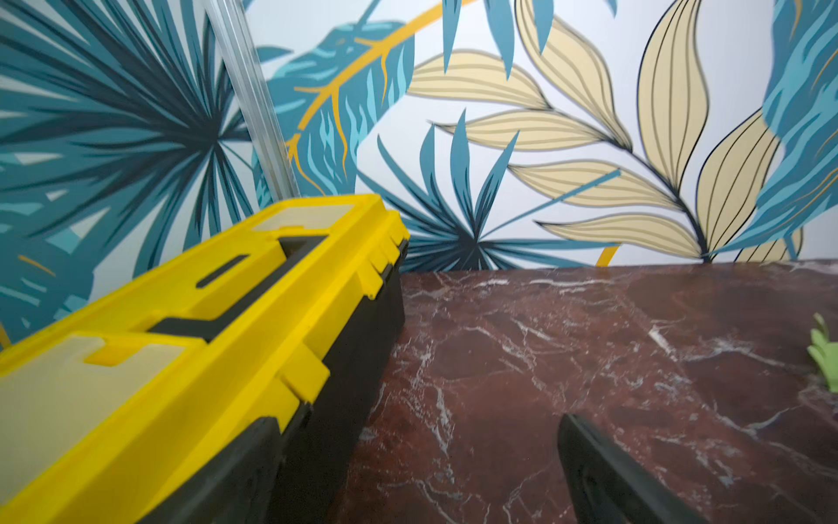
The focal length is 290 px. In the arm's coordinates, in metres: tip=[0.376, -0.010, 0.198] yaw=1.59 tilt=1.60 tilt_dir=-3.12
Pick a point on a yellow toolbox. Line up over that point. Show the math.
Yellow toolbox: at (184, 405)
Spot straight below the gripper: below the image
Error right in the image: about -0.101 m
Error up in the image: about 0.023 m
Image right, in the arm's axes = (cos(yaw), sin(yaw)) = (cos(1.59), sin(1.59)) = (-0.019, 1.000)
Image up, in the arm's axes = (-sin(yaw), cos(yaw)) = (-1.000, -0.019)
Move = error right * image right + error up * image up = -0.101 * (-0.019, 1.000) + 0.023 * (-1.000, -0.019) = (-0.021, -0.101) m
Target = tip + move = (0.376, -0.010) + (-0.021, -0.101) = (0.355, -0.111) m
Length of the move = sqrt((-0.021)^2 + (-0.101)^2) = 0.103 m
Lined up before the move (within 0.02 m)? 0.103 >= 0.02, so no
